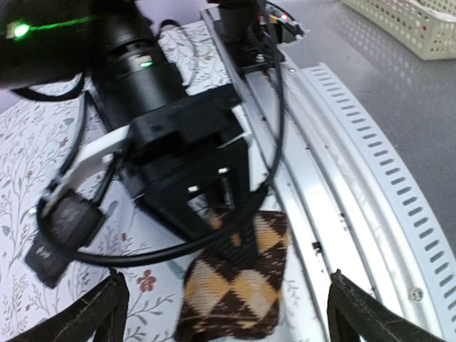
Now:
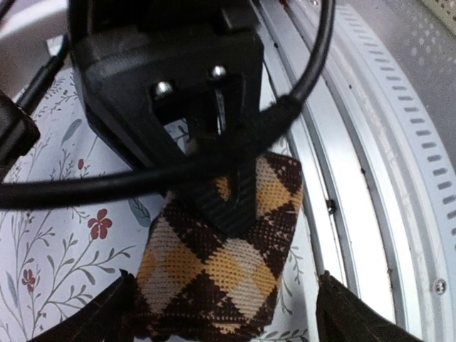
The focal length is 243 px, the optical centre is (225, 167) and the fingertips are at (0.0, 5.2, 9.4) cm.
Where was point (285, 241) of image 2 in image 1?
[279, 267]
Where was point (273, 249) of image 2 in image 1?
[272, 273]
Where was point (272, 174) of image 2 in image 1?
[265, 225]
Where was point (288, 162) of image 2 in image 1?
[275, 215]
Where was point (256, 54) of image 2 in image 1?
[245, 152]
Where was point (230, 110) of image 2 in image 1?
[234, 189]
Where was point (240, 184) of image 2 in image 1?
[245, 235]
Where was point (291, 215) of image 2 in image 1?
[281, 250]
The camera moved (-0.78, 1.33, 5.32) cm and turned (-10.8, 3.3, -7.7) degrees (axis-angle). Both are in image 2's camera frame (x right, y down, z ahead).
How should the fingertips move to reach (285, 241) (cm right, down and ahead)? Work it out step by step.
Match in image 1: (279, 267)
Lens distortion: too large to triangulate
Depth ≈ 9.6 cm
Right of the camera ≈ 2.5 cm
Down from the camera ≈ 3.1 cm
From the fingertips = (right, down, depth) - fingertips = (2.5, 3.1, 9.6) - (0.0, 5.2, 9.4) = (2.5, -2.1, 0.2) cm
If I closed now, would that point be between the fingertips? maybe
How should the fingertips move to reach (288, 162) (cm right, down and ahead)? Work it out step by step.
Match in image 1: (275, 215)
Lens distortion: small
With the camera's turn undone = (275, 215) rotated by (10.8, -3.3, 7.7) degrees = (256, 174)
Shift in x = 256 - 288 = -32 px
Pixels from centre = 256 - 225 = 31 px
Depth = (focal length × move right - pixels from centre × move ahead) / shift = (243 × (-0.78) - 31 × 5.32) / (-32) = (-189.54 - 164.92) / (-32) = -354.46 / (-32) = 11.1 cm
Right of the camera = (x - centre x) × depth / focal length = (288 - 225) × 11.1 / 243 = 2.9 cm
Down from the camera = (y - centre y) × depth / focal length = (162 - 167) × 11.1 / 243 = -0.2 cm
From the fingertips = (right, down, depth) - fingertips = (2.9, -0.2, 11.1) - (0.0, 5.2, 9.4) = (2.9, -5.4, 1.7) cm
If I closed now, would that point be between the fingertips? no
